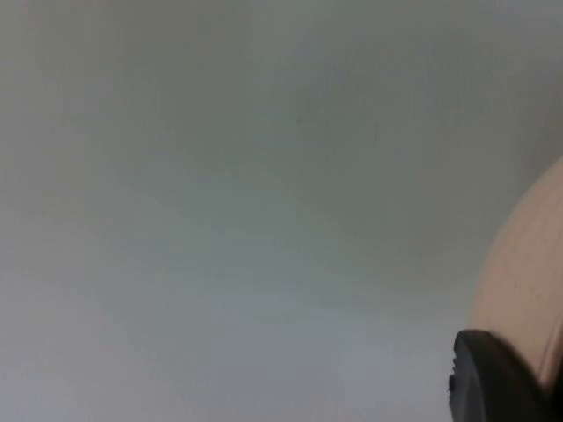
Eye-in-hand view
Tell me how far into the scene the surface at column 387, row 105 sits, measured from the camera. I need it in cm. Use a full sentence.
Along the camera's viewing axis, the surface at column 387, row 105 is 25.4cm out.
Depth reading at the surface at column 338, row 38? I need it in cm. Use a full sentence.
Looking through the camera, the surface at column 338, row 38 is about 25.3cm away.
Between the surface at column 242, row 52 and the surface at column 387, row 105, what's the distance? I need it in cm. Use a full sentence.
The surface at column 242, row 52 and the surface at column 387, row 105 sit about 7.2cm from each other.
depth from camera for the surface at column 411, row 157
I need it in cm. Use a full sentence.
Measured from the camera, the surface at column 411, row 157 is 25.8cm away.
